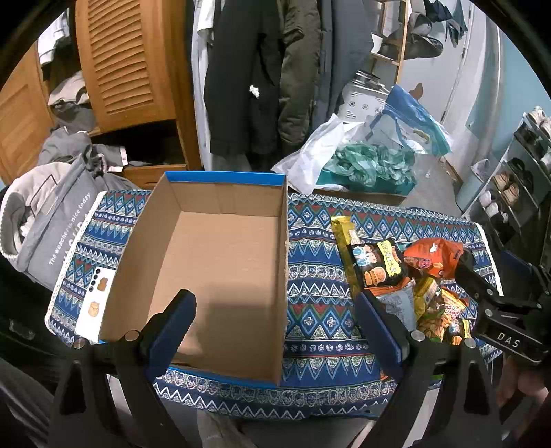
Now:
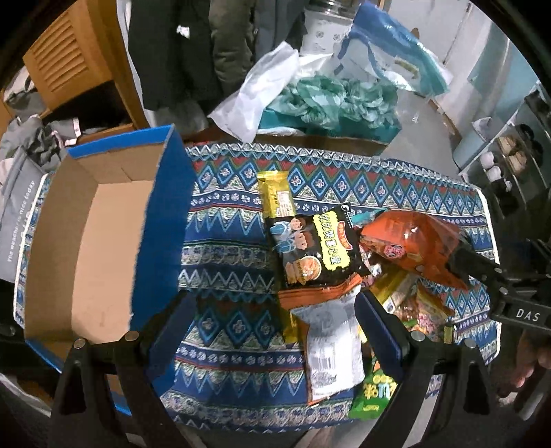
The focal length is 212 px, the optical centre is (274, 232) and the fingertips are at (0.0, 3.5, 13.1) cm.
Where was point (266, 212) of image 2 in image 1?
[342, 243]
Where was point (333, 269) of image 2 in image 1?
[392, 275]
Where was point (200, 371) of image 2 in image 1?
[302, 360]
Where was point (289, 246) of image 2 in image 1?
[365, 261]
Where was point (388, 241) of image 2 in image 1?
[421, 257]
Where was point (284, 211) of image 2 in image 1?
[355, 242]
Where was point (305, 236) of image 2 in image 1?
[375, 255]
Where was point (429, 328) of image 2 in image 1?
[453, 315]
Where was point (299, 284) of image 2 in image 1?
[373, 285]
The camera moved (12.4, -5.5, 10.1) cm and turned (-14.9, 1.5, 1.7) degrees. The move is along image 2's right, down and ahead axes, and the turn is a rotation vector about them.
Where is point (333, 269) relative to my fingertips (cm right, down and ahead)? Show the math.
Same point in image 1: (392, 275)
Lens distortion: too large to triangulate
Estimated depth ≈ 21.4 cm
Right of the camera ≈ 6.2 cm
Down from the camera ≈ 3.9 cm
From the fingertips = (right, down, depth) - fingertips = (6.2, 3.9, 21.4) - (0.0, 3.5, 13.1) = (6.2, 0.4, 8.3) cm
Between the fingers? no
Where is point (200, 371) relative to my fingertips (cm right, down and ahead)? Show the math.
Same point in image 1: (302, 360)
Lens distortion: too large to triangulate
Estimated depth ≈ 20.1 cm
Right of the camera ≈ -8.8 cm
Down from the camera ≈ 16.6 cm
From the fingertips = (right, down, depth) - fingertips = (-8.8, 16.6, 20.1) - (0.0, 3.5, 13.1) = (-8.8, 13.1, 7.0) cm
Between the fingers? no
